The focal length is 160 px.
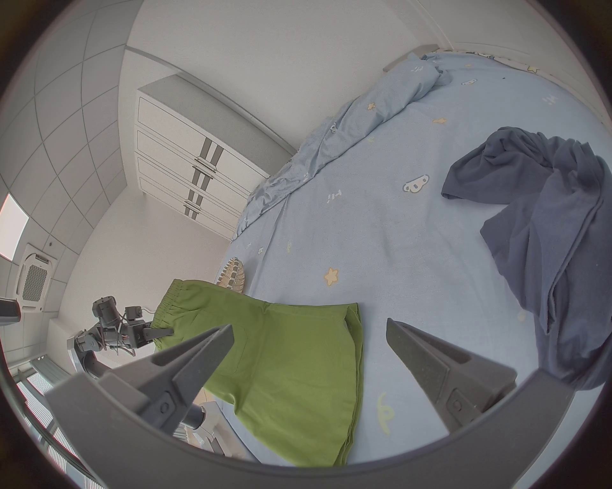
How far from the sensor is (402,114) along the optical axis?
380mm

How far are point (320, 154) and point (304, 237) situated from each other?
36.6 cm

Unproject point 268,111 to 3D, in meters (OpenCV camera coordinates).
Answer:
(-0.347, -1.268, 1.287)

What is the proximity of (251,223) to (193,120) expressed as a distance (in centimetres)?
101.2

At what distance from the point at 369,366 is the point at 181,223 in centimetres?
296.1

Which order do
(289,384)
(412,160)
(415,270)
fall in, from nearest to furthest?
(415,270) < (289,384) < (412,160)

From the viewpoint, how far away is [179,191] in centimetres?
168.6

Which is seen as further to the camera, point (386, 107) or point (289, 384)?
point (386, 107)

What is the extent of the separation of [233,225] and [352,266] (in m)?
2.145

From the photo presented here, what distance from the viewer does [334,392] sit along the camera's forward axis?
0.178 m

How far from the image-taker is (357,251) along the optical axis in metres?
0.296

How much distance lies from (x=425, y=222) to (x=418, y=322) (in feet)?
0.473

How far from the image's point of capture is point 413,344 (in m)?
0.061

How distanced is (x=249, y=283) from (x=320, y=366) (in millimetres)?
462

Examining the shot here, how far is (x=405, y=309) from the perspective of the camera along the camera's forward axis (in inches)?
7.20

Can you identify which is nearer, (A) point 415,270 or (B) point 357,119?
(A) point 415,270

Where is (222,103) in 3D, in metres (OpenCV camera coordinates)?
(-0.807, -1.379, 1.204)

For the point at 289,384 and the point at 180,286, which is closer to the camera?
the point at 289,384

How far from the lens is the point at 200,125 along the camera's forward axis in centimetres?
100.4

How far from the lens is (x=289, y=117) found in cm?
132.7

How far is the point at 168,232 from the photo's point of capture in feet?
7.014

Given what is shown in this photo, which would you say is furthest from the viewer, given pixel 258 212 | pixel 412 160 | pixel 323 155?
pixel 258 212

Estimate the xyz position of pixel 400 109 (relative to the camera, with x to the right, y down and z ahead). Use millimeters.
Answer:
(301, -427, 382)
